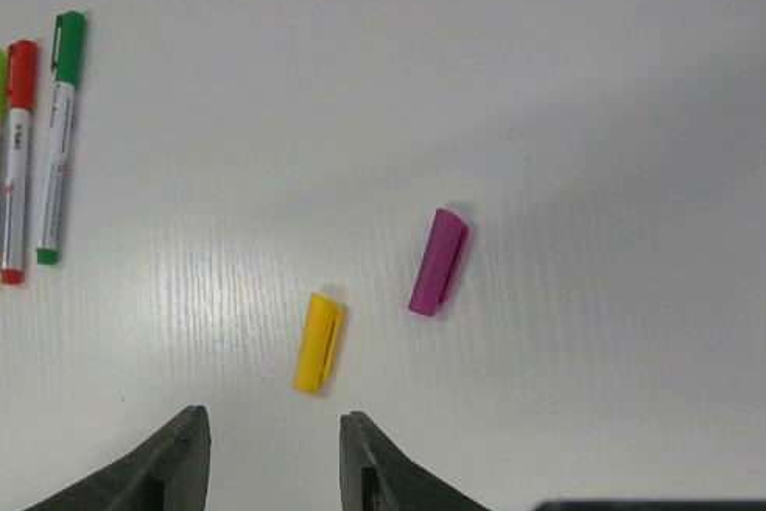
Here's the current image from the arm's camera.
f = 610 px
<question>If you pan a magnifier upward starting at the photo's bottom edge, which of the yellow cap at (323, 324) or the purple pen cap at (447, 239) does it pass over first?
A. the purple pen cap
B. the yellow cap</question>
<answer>B</answer>
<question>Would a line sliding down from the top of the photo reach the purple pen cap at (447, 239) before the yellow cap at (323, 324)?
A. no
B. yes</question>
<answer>B</answer>
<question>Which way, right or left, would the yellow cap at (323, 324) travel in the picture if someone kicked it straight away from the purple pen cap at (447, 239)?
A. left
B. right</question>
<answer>A</answer>
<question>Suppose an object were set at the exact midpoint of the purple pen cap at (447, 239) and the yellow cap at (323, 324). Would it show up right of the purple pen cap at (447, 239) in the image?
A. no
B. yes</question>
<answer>A</answer>
